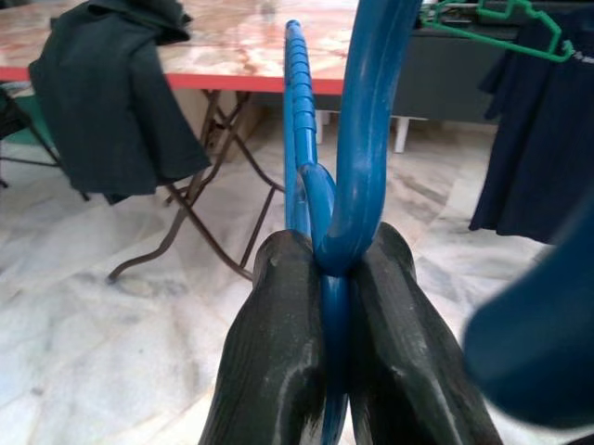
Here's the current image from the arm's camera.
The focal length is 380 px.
**What depth would a depth sensor at the camera report for the spot at (151, 425) (m)?**
Approx. 0.816 m.

**Checking: how far is the spot at (121, 354) from my camera right now (m)?**
Approx. 0.951 m.

**How far away from the viewer does the spot at (118, 429) sit (m)?**
Approx. 0.811 m.

**For the log: distance between the spot at (322, 329) and the spot at (550, 282) (m)?**
Approx. 0.042 m.

